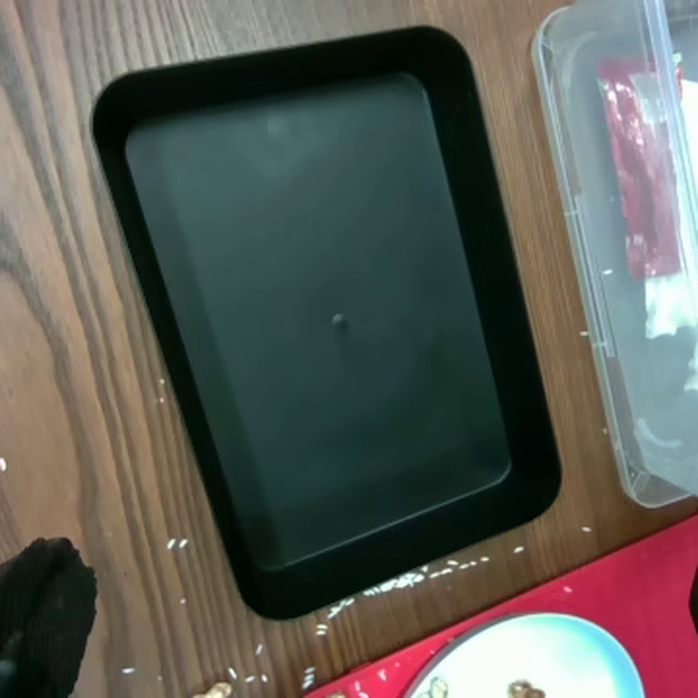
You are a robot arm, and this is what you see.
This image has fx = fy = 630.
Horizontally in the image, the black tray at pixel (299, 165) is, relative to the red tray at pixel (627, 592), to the left.
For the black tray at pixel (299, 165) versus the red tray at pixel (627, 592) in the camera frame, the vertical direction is up.
